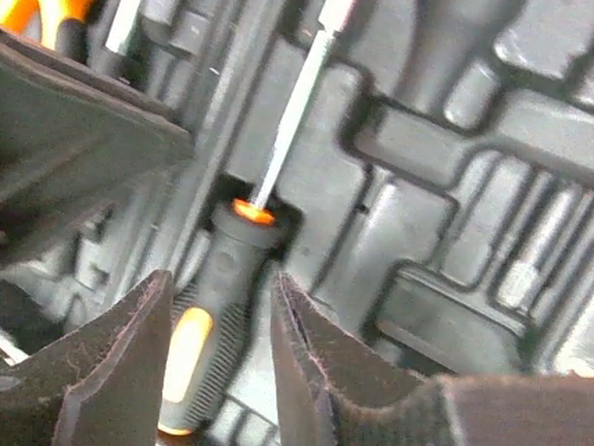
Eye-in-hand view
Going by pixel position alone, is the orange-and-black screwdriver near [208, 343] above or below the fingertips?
below
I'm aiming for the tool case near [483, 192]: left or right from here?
right
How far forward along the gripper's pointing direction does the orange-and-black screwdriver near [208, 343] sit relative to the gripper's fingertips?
12 millimetres
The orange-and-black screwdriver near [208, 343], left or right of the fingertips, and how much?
left by 6 millimetres
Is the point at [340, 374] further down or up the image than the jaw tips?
down
